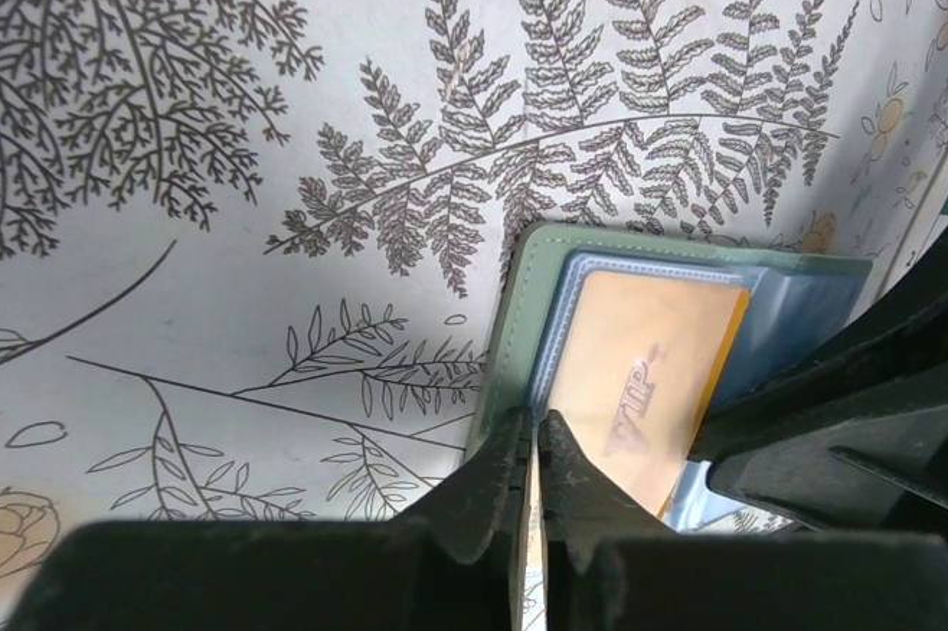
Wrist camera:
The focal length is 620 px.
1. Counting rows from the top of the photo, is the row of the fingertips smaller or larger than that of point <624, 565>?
The row number is smaller for the fingertips.
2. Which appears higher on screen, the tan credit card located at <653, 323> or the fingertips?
In the photo, the tan credit card located at <653, 323> appears higher than the fingertips.
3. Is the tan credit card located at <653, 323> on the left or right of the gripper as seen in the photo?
From what I can see, right.
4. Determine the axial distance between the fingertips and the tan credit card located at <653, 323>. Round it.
1 in in the pointing direction.
